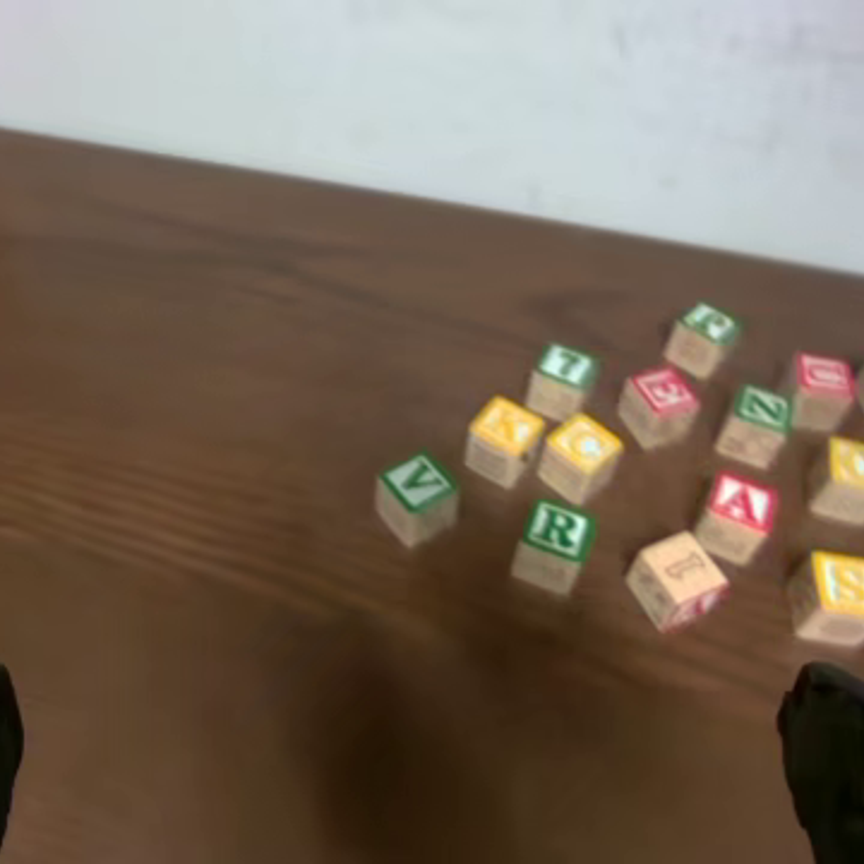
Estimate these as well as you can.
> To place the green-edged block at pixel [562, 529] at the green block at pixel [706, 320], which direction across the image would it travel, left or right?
right
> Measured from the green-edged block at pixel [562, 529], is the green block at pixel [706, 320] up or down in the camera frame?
up
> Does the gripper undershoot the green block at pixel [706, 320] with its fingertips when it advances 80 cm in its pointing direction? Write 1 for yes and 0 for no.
0
